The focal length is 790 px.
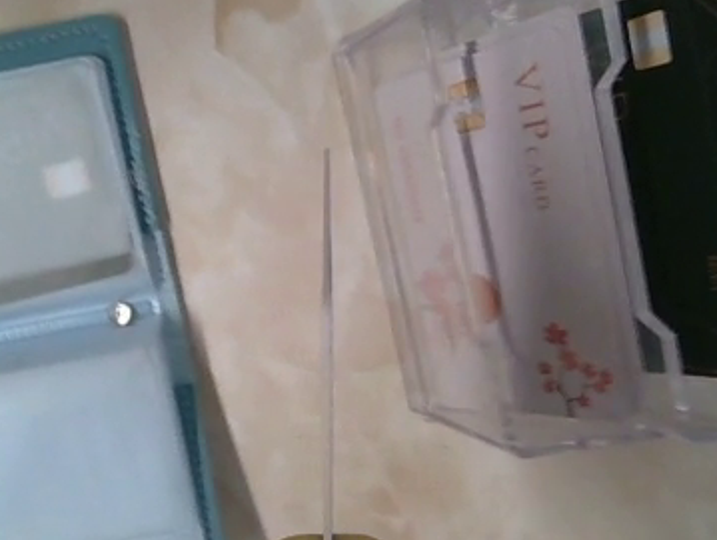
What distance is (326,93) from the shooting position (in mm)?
209

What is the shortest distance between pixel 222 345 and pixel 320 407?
3.2cm

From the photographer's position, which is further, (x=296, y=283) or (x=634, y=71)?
(x=296, y=283)

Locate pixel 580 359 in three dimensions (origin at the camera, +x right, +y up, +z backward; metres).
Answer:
(0.049, -0.020, -0.177)

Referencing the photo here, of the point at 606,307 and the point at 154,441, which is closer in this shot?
the point at 606,307

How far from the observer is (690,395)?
6.65 inches

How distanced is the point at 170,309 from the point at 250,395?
0.107ft

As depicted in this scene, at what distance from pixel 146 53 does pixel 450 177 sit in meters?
0.087

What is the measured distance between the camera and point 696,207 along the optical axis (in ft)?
0.527

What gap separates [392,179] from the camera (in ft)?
0.697

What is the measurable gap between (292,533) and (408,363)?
0.195ft

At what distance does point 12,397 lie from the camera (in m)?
0.197

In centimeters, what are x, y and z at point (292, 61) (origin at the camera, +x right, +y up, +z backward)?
(-1.8, 5.5, -20.8)

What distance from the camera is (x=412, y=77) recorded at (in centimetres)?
21.0

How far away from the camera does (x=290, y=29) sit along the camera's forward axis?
0.207m

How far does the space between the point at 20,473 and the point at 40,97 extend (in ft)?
0.317

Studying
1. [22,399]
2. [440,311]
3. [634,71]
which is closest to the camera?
[634,71]

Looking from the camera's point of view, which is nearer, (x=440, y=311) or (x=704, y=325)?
(x=704, y=325)

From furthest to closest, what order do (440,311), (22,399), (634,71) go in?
(440,311)
(22,399)
(634,71)

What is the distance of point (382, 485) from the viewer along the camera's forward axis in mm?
222

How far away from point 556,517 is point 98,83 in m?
0.173

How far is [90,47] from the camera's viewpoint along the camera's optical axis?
0.658ft

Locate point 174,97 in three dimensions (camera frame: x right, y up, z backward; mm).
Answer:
(-49, 46, -208)
